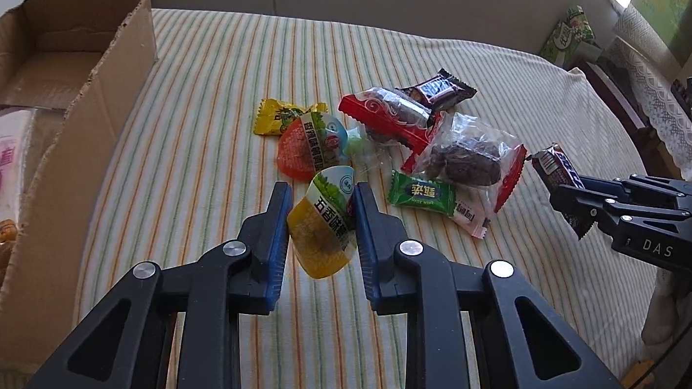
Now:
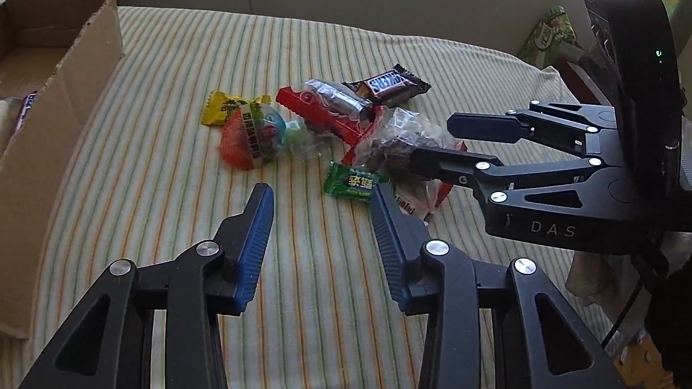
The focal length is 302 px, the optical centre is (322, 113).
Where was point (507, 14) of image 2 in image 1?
[528, 15]
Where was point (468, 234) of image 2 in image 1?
[521, 239]
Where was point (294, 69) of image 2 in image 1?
[343, 75]
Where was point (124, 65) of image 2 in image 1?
[159, 71]
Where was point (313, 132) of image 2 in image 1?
[374, 141]
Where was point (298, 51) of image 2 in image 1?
[344, 56]
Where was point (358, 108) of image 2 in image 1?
[425, 116]
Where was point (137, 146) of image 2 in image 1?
[184, 159]
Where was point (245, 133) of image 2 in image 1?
[307, 143]
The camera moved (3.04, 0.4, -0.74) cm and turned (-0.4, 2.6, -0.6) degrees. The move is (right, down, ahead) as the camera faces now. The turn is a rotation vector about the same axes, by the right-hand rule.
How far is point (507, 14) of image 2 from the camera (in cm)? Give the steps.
Match in image 1: (528, 15)
Lens distortion: too large to triangulate
Estimated depth ≈ 74.2 cm
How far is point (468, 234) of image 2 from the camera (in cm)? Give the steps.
Match in image 1: (521, 239)
Lens distortion: too large to triangulate
Estimated depth ≈ 18.1 cm
